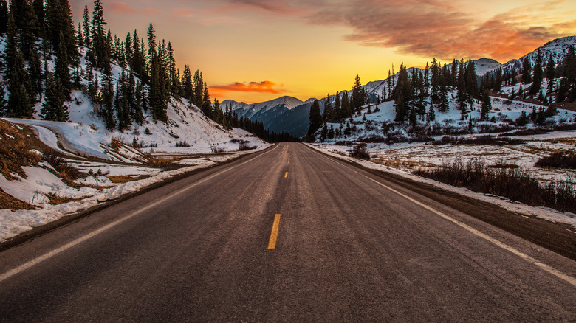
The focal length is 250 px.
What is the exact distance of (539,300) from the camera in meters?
2.68

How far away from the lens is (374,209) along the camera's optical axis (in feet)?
20.3

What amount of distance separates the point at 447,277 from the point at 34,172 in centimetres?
1062

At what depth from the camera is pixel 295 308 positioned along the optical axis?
2533 mm

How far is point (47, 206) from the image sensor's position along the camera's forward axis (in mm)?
6195

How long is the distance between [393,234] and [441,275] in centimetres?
137

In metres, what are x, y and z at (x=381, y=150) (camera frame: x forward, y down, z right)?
(44.34, -2.04, 16.66)

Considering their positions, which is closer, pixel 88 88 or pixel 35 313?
pixel 35 313

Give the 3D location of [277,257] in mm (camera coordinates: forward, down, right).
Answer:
(3662, 1419, -158)

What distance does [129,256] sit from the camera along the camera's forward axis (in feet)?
12.4

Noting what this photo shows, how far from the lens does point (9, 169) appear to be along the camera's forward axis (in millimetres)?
6855

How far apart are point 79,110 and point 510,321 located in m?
53.9

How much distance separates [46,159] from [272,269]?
378 inches

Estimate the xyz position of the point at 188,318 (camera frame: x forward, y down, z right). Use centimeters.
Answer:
(240, 152, -96)

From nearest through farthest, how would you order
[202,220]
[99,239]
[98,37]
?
[99,239] → [202,220] → [98,37]

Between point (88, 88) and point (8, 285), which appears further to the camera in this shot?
point (88, 88)

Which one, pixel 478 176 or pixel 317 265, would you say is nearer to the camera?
pixel 317 265

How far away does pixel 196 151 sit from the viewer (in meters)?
31.7

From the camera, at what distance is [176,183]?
9.98m

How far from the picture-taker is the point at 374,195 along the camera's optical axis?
25.5ft

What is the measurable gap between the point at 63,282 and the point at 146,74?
273 feet

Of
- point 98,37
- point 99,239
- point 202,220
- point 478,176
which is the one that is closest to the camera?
point 99,239

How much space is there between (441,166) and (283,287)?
17703mm
